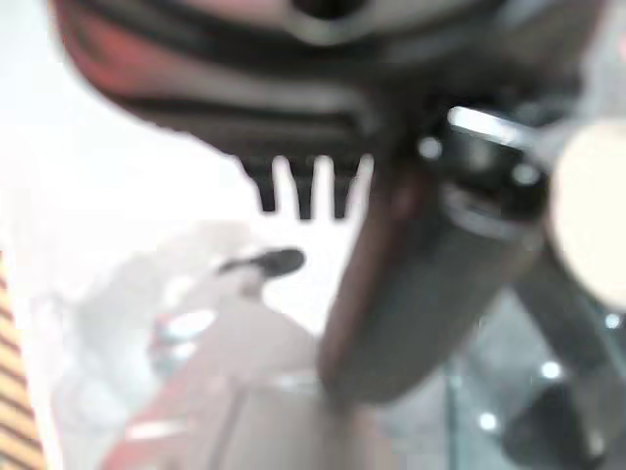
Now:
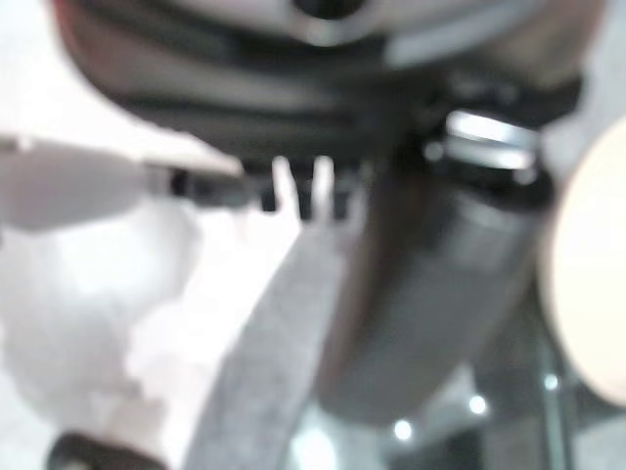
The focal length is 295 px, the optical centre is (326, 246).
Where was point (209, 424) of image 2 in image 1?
out of view
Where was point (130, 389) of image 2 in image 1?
out of view
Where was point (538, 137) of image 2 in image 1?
on the gripper
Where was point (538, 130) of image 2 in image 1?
on the gripper
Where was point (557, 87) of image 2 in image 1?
on the gripper
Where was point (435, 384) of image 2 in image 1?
on the gripper
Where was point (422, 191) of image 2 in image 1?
on the gripper
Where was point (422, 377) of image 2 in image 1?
on the gripper
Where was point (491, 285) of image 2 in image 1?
on the gripper
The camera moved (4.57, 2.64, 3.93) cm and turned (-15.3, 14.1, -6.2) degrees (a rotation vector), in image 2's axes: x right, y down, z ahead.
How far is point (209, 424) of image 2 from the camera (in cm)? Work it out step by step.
Same point in image 1: out of view, so can't triangulate
Depth ≈ 43.2 cm
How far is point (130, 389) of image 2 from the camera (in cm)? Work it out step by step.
Same point in image 1: out of view, so can't triangulate
Depth ≈ 41.3 cm
